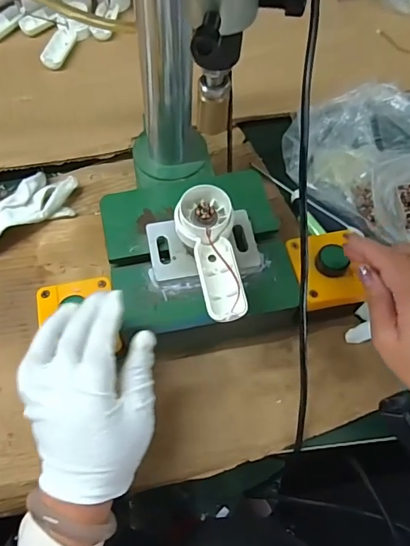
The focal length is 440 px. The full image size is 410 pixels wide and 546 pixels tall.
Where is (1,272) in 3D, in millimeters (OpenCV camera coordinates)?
(-216, 0, 444)

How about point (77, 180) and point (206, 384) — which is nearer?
point (206, 384)

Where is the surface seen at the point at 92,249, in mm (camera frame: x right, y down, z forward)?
(-123, -24, 463)

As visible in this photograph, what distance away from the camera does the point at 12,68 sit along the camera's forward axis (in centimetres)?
58.0

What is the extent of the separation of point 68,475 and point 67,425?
0.037 meters

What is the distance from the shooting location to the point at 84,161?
1.698 feet

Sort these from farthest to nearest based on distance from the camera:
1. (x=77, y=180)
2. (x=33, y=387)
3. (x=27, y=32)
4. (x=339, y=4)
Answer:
1. (x=339, y=4)
2. (x=27, y=32)
3. (x=77, y=180)
4. (x=33, y=387)

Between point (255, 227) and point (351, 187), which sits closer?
point (255, 227)

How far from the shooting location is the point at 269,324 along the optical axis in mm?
436

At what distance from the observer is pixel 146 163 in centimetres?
45.3

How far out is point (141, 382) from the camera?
0.307 meters

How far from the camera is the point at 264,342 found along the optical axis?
1.420 ft

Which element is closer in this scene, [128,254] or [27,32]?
[128,254]

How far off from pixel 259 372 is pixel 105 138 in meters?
0.321

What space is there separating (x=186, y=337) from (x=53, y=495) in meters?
0.188

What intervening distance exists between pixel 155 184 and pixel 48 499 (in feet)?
0.982

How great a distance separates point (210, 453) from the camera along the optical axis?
15.03 inches

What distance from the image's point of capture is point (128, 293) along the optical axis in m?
0.383

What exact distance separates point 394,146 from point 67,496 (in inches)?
19.58

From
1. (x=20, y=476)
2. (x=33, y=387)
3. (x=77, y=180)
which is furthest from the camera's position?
(x=77, y=180)

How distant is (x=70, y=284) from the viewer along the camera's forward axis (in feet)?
1.271

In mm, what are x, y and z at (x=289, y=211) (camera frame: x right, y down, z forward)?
(91, -67, 500)

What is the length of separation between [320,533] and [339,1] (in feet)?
2.405
